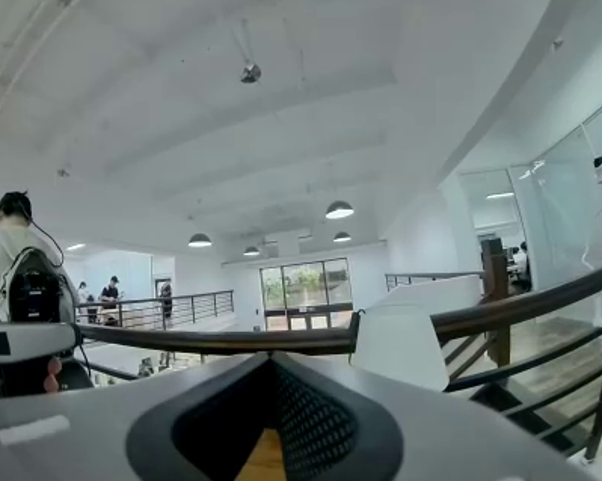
(1) Where along the depth axis is the point at 136,83, counting from the camera? In m, please.
Solution: Roughly 2.04 metres
(2) Can you tell how far the point at 165,58 is from the camera? In m, please.
Solution: Roughly 1.85 metres
(3) Can you tell how far the point at 115,58 is from the camera? In m, please.
Solution: Roughly 1.60 metres
(4) i need the depth for the point at 473,234
In m, please.
Solution: Roughly 2.73 metres
